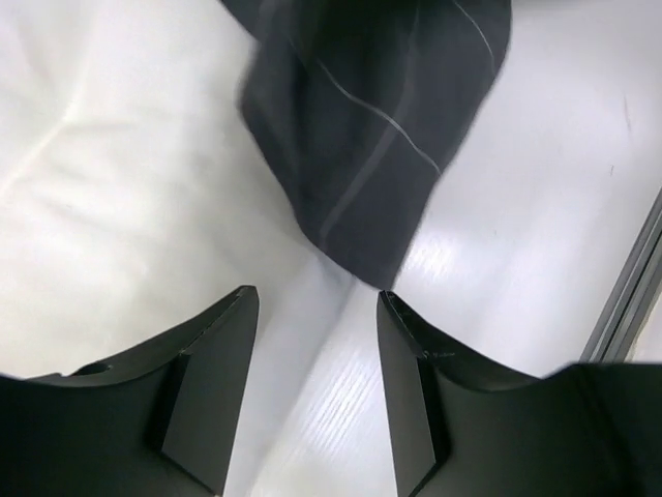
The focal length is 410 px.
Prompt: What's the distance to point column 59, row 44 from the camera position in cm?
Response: 18.6

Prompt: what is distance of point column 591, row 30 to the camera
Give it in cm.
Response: 36.4

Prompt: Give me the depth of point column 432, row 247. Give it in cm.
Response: 32.2

